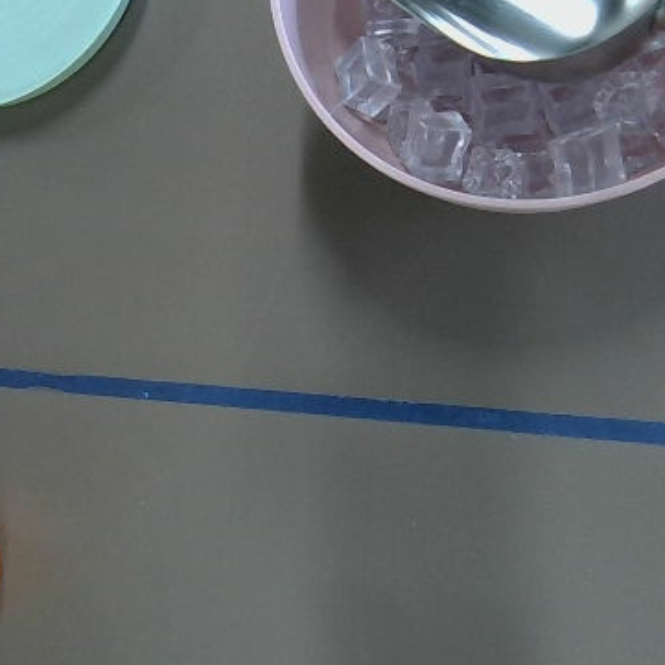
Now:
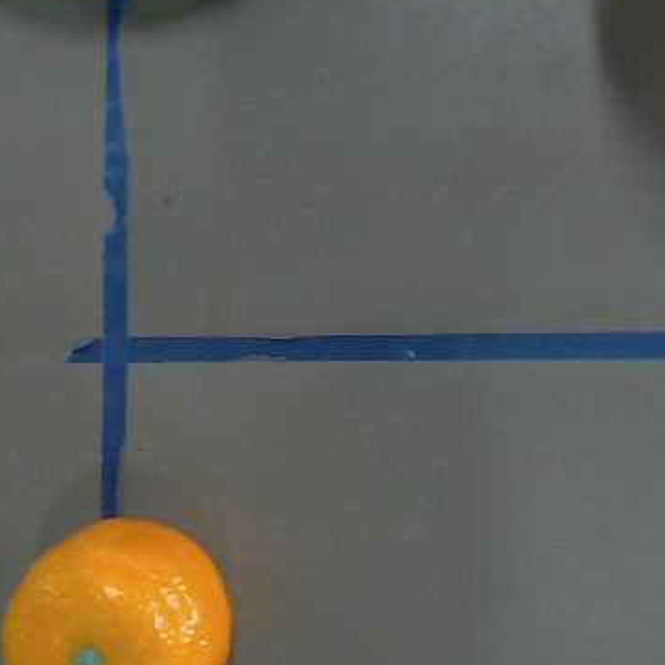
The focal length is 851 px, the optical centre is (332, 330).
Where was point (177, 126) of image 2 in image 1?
[7, 214]
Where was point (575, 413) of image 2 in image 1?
[255, 449]
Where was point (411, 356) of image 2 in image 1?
[147, 396]
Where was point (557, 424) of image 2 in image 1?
[241, 456]
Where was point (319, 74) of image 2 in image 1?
[107, 184]
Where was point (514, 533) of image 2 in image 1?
[203, 534]
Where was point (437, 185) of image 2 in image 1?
[178, 272]
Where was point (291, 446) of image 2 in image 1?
[58, 455]
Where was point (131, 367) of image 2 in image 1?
out of view
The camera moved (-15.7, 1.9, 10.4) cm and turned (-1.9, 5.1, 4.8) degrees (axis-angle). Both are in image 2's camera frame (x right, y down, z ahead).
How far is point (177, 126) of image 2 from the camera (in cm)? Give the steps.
In image 1: (7, 214)
Lens distortion: small
Without the rotation = (7, 214) rotated by (1.9, -5.1, -4.8) degrees = (-95, 212)
Parallax in x = -95 − 177 = -272 px
Pixels from centre = -95 − 332 = -427 px
Depth = (focal length × move right − pixels from centre × move ahead) ÷ parallax = (851 × (-15.7) − (-427) × 10.4) ÷ (-272) = (-13360.7 − (-4440.8)) ÷ (-272) = -8919.9 ÷ (-272) = 32.8 cm
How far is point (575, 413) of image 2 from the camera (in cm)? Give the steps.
In image 1: (255, 449)
Lens distortion: small
Without the rotation = (255, 449) rotated by (1.9, -5.1, -4.8) degrees = (188, 431)
Parallax in x = 188 − 575 = -387 px
Pixels from centre = 188 − 332 = -144 px
Depth = (focal length × move right − pixels from centre × move ahead) ÷ parallax = (851 × (-15.7) − (-144) × 10.4) ÷ (-387) = (-13360.7 − (-1497.6)) ÷ (-387) = -11863.1 ÷ (-387) = 30.7 cm
